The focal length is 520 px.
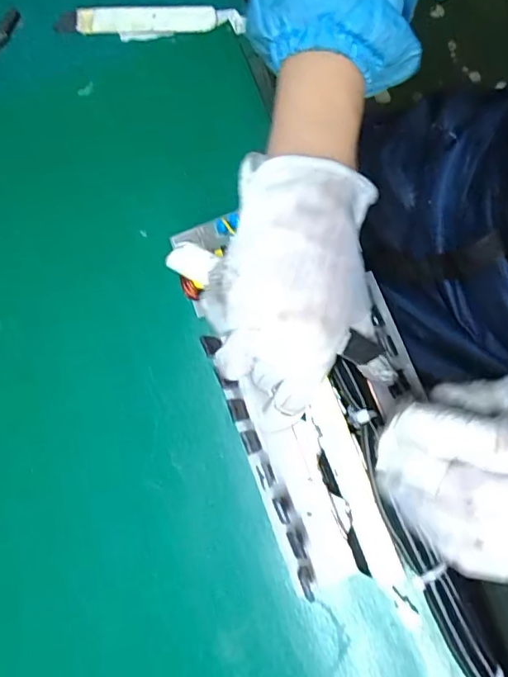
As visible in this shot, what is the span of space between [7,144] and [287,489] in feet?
1.119

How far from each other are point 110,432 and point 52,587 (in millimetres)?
102

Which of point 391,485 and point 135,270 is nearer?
point 391,485

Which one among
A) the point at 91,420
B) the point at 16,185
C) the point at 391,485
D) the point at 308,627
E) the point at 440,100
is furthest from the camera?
the point at 440,100

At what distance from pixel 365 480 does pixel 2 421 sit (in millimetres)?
256

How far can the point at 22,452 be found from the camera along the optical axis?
39.9cm

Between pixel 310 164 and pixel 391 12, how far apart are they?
103 mm

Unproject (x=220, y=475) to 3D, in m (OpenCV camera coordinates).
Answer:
(-0.018, 0.092, 0.378)

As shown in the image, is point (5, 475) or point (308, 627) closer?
point (308, 627)

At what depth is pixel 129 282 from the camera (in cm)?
40.6

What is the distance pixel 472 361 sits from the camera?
430 millimetres

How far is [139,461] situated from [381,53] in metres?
0.309

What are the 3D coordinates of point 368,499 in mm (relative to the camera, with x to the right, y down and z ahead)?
(69, 91, 299)

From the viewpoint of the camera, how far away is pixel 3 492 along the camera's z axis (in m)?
0.398

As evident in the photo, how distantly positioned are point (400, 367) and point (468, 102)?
0.327 meters

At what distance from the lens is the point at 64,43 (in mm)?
451

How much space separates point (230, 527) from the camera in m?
0.372

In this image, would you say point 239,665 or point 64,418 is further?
point 64,418

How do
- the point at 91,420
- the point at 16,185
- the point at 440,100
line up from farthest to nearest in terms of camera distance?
1. the point at 440,100
2. the point at 16,185
3. the point at 91,420

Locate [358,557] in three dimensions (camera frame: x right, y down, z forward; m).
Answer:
(0.064, 0.125, 0.304)

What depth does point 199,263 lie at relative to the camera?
309mm

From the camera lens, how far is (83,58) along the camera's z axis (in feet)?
1.449

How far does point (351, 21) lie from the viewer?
0.870 feet
